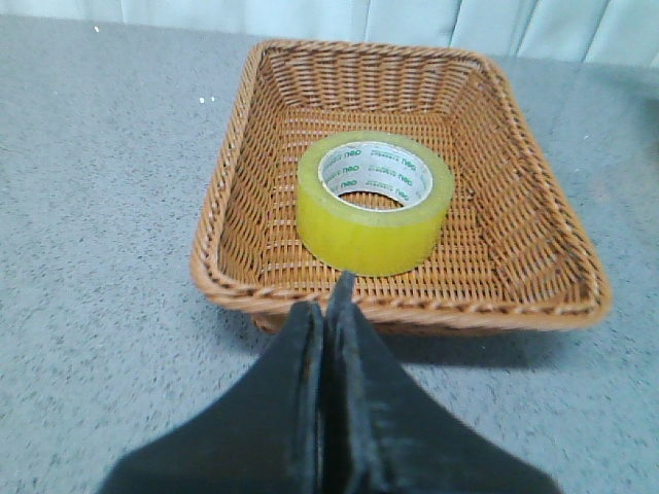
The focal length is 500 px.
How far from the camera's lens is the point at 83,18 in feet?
2.176

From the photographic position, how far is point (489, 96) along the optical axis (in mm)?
476

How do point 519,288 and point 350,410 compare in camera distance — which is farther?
point 519,288

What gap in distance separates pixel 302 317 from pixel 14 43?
0.660m

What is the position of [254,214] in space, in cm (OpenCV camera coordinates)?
(-5.6, -0.7, 37.7)

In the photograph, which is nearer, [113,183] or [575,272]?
[575,272]

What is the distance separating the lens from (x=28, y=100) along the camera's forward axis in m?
0.515

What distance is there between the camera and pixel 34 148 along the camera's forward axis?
45.6 cm

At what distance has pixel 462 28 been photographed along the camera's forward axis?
2.174 feet

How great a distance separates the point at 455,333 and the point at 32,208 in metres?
0.332

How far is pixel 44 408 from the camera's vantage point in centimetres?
28.1

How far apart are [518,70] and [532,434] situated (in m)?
0.508

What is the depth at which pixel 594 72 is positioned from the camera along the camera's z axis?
0.679m

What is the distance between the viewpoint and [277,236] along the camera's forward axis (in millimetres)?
382

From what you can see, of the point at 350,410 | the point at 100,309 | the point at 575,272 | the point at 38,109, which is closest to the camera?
the point at 350,410

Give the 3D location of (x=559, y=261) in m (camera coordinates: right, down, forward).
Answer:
(0.148, 0.024, 0.328)

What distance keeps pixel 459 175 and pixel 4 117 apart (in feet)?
1.425

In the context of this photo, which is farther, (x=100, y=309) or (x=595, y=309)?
(x=100, y=309)

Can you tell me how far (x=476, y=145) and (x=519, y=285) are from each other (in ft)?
0.523

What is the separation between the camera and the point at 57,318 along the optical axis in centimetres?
32.5

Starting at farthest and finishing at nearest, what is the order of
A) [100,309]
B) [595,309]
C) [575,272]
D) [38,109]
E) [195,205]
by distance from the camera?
[38,109] → [195,205] → [100,309] → [575,272] → [595,309]

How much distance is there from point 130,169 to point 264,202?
0.440ft

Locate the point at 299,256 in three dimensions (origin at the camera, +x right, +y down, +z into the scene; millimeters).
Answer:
(-23, 24, 368)
